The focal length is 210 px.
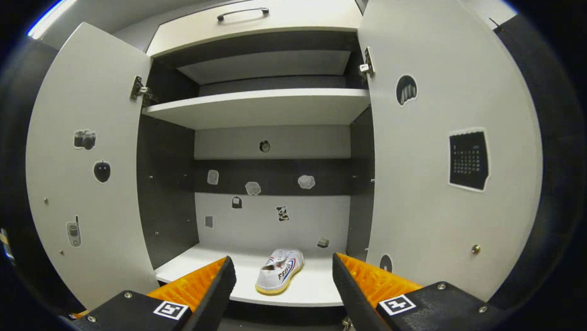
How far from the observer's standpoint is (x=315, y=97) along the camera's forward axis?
34.9 centimetres

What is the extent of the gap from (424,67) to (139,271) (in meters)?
0.631

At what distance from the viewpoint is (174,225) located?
498mm

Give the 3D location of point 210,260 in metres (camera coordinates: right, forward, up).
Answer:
(-0.242, 0.502, -0.321)

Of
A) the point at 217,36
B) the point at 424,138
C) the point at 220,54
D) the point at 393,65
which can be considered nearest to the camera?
the point at 424,138

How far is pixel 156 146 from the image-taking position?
0.430 meters

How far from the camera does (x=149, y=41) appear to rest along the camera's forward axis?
34.2 centimetres

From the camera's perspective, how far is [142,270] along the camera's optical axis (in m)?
0.312

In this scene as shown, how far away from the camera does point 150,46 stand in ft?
1.117

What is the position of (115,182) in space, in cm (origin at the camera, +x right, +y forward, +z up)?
(-35.3, 28.4, -3.8)

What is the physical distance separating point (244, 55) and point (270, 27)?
0.139 metres

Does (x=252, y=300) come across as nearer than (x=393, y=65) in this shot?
No

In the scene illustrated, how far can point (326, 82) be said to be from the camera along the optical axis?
589 millimetres

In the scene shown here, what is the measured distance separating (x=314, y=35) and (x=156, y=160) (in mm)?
507

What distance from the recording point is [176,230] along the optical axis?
50.1cm

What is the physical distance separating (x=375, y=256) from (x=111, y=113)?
1.845 feet

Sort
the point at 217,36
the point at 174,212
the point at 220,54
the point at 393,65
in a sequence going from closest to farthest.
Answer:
the point at 393,65 < the point at 217,36 < the point at 220,54 < the point at 174,212

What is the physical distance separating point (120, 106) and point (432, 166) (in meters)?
0.518

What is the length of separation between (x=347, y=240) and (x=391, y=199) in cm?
41.3

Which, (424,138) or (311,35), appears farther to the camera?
(311,35)

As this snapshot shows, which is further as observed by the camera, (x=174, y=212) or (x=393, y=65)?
(x=174, y=212)

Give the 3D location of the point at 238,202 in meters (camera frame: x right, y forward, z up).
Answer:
(-0.174, 0.622, -0.137)

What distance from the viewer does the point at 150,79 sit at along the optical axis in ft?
1.213
